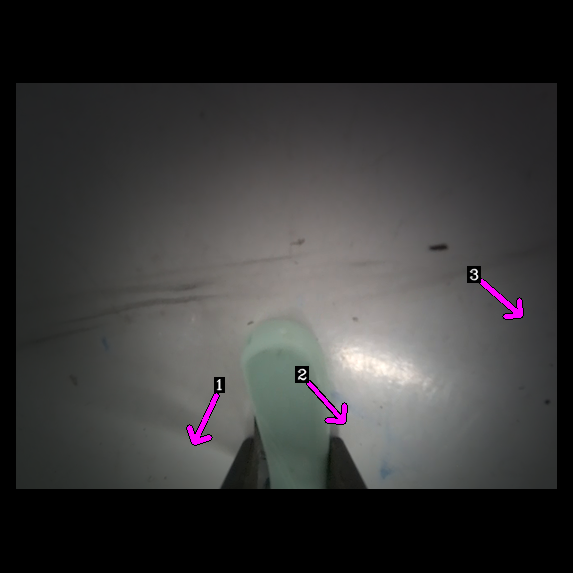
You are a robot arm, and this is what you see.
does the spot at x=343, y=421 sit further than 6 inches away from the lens no
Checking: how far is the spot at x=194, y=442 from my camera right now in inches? The spot at x=194, y=442 is at a depth of 3.6 inches.
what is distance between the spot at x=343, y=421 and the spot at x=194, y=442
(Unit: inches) The vector from the spot at x=343, y=421 to the spot at x=194, y=442 has a length of 2.0 inches.
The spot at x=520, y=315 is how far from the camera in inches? The z-distance from the camera to the spot at x=520, y=315 is 3.0 inches.
